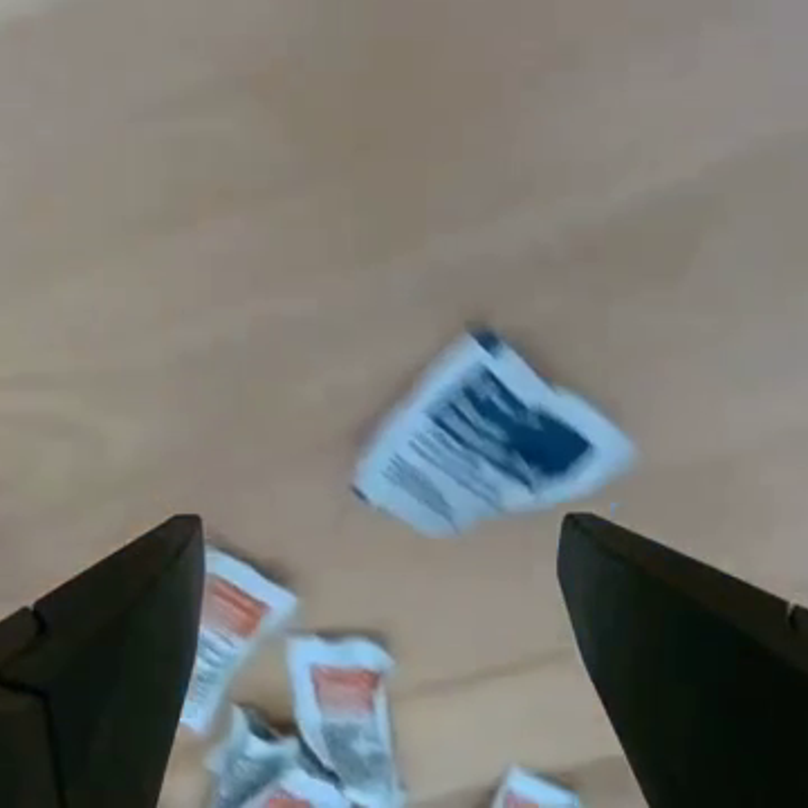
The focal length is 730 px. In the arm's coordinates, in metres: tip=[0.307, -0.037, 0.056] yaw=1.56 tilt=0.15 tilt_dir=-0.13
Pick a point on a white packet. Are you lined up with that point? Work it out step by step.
White packet: at (492, 447)
Spot straight below the gripper: (362, 373)
Error right in the picture ≈ 0.030 m
Error up in the picture ≈ -0.018 m
Picture right, in the arm's axes = (cos(yaw), sin(yaw)) = (cos(1.56), sin(1.56)) = (0.011, 1.000)
Picture up, in the arm's axes = (-sin(yaw), cos(yaw)) = (-1.000, 0.011)
Move = error right × picture right + error up × picture up = 0.030 × (0.011, 1.000) + (-0.018) × (-1.000, 0.011) = (0.018, 0.030) m
New position = tip + move = (0.307, -0.037) + (0.018, 0.030) = (0.325, -0.007) m
Length of the move = √(0.018² + 0.030²) = 0.035 m
Lined up (within 0.02 m)? 0.035 ≥ 0.02, so no
